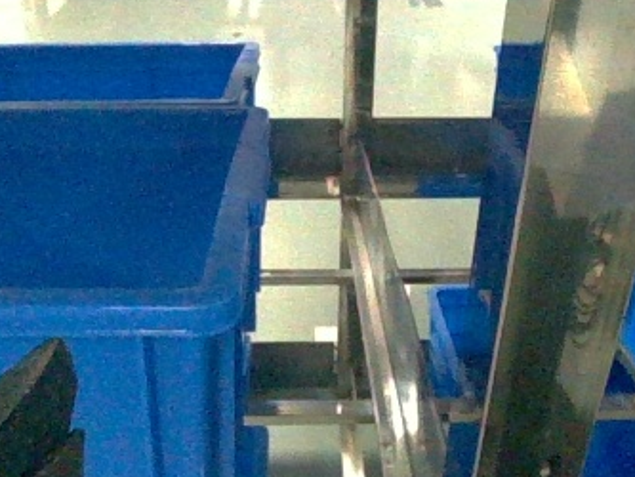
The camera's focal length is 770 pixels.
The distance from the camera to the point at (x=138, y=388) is 34.7 cm.
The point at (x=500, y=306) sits 23.1 cm from the camera.
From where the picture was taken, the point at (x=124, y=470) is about 37.2 cm away.
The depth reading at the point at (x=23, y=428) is 8.8 cm.
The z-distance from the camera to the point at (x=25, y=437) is 8.9 cm.
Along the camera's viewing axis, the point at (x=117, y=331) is 31.4 cm out.
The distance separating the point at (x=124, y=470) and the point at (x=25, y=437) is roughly 30.1 cm.
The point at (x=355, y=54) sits 92.7 cm from the camera.
